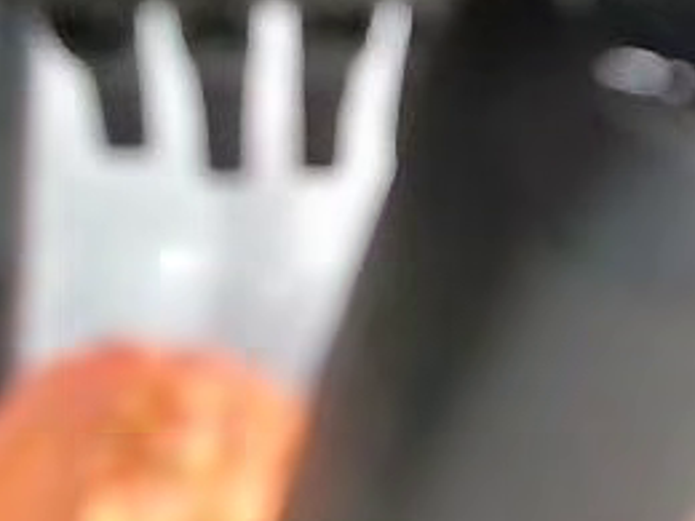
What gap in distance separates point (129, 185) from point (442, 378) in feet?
0.77

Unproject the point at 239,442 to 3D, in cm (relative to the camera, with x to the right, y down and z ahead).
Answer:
(-2.2, 3.7, 16.2)

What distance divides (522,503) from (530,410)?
0.40 inches

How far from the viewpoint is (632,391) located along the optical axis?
0.191ft

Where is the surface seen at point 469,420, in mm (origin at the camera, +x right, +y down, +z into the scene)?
(9, 13, 65)

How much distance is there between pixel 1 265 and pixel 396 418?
0.20 m

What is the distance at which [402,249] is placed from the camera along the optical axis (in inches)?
2.60

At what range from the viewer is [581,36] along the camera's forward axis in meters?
0.05

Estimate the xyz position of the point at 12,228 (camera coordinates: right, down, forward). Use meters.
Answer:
(-0.103, -0.010, 0.241)

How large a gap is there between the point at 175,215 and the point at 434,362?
0.795 feet

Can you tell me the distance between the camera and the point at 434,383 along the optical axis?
66 millimetres

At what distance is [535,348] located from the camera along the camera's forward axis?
59 millimetres

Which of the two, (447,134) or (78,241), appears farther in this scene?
(78,241)

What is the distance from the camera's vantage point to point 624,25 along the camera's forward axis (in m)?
0.06

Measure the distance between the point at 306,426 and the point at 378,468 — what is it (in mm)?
13

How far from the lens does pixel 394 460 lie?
0.07m

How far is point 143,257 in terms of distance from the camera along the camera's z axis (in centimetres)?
28.1

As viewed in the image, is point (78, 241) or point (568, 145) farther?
point (78, 241)

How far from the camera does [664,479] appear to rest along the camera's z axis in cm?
6.3
